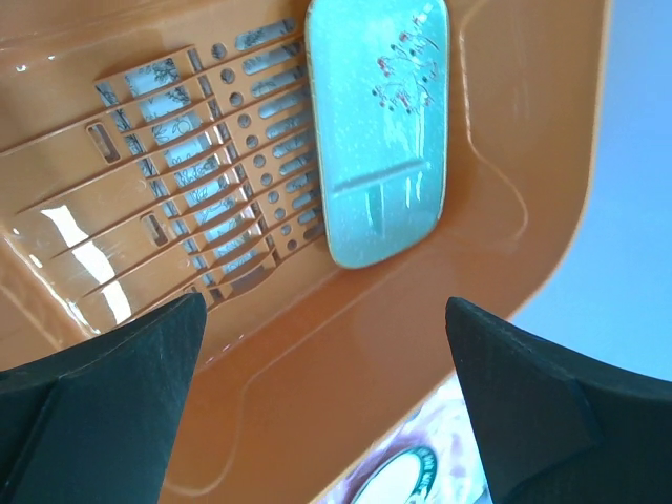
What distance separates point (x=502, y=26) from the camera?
The camera is 30.3 cm from point (x=502, y=26).
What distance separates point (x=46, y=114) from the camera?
The camera is 22.9 cm from point (x=46, y=114).
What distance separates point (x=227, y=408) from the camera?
The camera is 30.3 cm from point (x=227, y=408).
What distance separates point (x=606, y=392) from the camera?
The camera is 6.6 cm from point (x=606, y=392).
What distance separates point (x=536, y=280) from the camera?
The camera is 33.0 cm from point (x=536, y=280).
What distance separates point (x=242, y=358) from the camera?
The camera is 34.0 cm from point (x=242, y=358).
